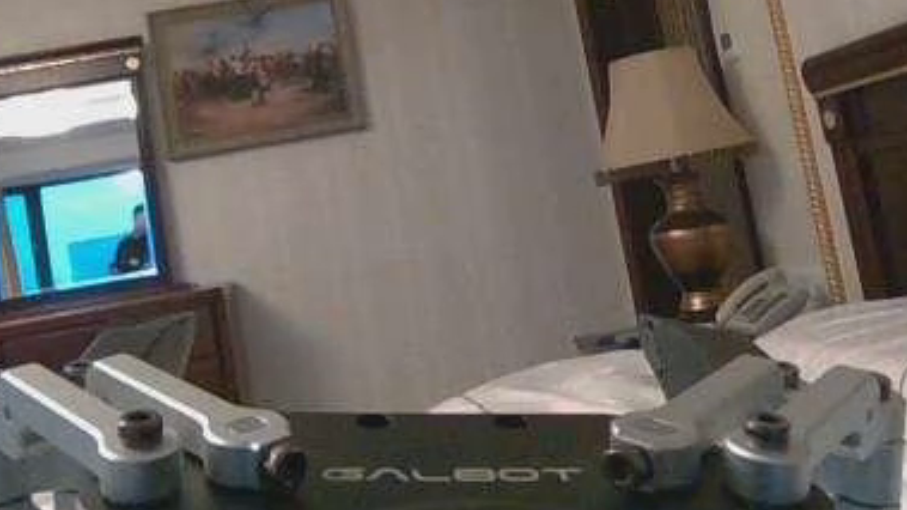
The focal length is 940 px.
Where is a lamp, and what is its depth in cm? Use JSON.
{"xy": [668, 120], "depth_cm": 237.1}
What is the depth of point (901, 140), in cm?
182.6
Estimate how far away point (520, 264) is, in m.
3.69
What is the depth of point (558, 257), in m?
3.70
